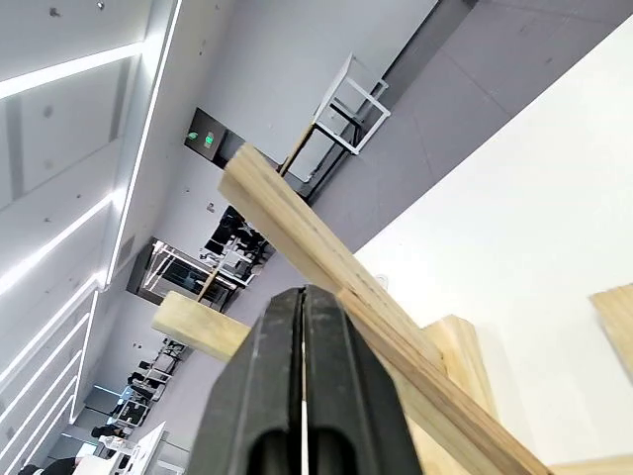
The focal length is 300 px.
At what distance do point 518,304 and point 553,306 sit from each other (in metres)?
0.026

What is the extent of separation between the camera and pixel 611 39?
0.302 metres

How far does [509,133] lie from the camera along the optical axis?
0.378m

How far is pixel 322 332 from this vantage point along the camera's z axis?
6.9cm

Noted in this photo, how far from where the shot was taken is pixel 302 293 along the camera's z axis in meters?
0.092

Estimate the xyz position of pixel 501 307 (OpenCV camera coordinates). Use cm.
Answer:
(16.6, 4.0, 26.3)

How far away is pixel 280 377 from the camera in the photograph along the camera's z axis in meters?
0.061

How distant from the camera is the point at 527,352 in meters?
0.227

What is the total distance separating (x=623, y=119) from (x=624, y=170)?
60 millimetres

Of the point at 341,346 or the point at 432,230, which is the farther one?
the point at 432,230

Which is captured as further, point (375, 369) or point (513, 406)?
point (513, 406)

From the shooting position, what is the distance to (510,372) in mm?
230

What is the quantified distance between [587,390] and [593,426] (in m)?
0.021

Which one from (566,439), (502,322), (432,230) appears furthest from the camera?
(432,230)

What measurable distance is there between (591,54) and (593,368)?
0.346m

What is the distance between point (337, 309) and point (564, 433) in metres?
0.204

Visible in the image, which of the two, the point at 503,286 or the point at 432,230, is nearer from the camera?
the point at 503,286

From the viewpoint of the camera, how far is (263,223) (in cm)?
14.8

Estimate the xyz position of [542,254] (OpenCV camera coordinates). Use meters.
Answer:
(0.197, -0.006, 0.257)

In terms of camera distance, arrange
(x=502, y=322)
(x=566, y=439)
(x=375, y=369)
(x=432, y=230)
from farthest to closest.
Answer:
(x=432, y=230) > (x=502, y=322) > (x=566, y=439) > (x=375, y=369)

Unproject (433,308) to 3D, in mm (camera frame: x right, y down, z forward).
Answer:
(138, 53, 340)

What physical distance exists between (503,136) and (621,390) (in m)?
0.326

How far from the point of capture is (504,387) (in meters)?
0.229
